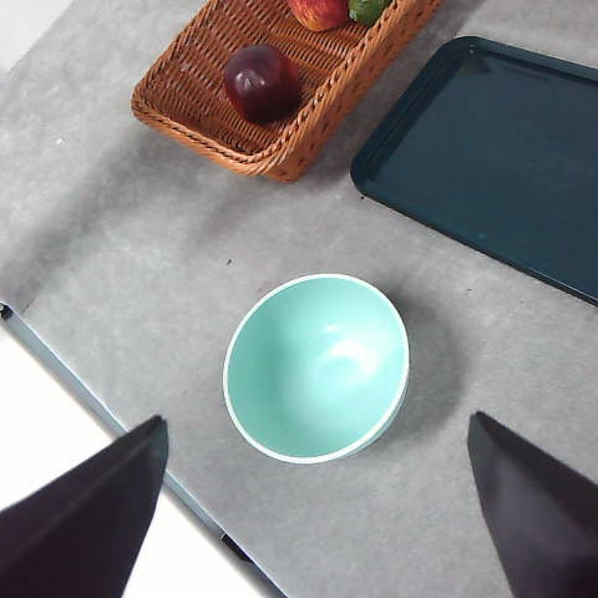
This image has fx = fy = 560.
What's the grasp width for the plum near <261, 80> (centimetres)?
6.1 centimetres.
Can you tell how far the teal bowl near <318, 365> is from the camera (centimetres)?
39.0 centimetres.
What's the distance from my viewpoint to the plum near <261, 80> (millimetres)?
465 millimetres.
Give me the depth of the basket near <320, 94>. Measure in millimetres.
422 millimetres.
